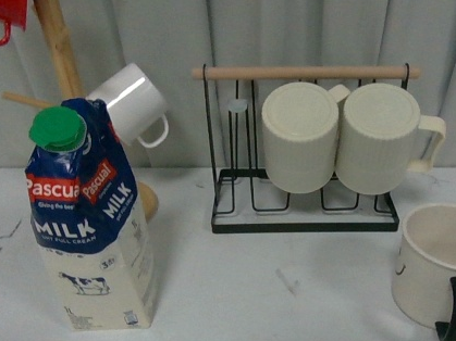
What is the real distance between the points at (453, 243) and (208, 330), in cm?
25.2
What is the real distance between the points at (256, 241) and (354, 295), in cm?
13.2
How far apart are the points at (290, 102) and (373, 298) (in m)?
0.217
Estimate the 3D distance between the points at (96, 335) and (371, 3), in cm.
44.8
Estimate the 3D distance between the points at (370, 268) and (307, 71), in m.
0.250
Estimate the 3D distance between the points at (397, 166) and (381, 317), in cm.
15.6
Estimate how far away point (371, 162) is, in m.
0.437
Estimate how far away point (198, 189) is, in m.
0.590
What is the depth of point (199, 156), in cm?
55.6
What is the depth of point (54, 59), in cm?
43.4
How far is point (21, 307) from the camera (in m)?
0.412
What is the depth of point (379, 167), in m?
0.440
